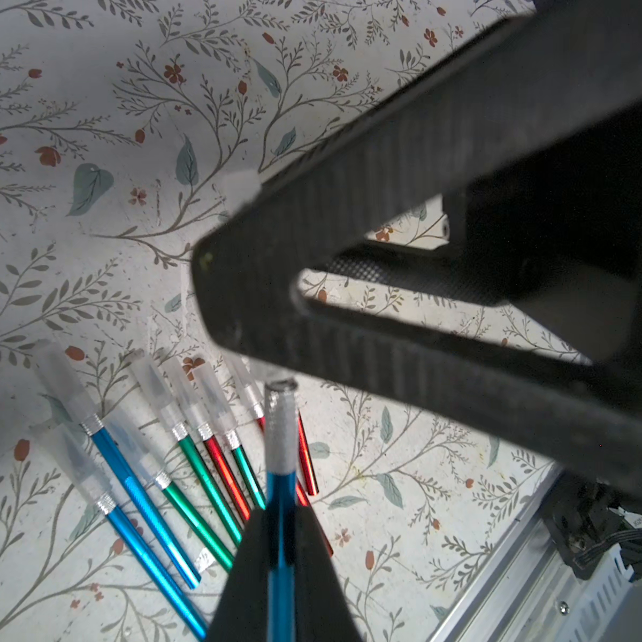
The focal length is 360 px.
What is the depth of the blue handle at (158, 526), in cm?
18.3
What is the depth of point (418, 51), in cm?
33.7
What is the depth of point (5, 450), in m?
0.173
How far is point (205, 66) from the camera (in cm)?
24.7
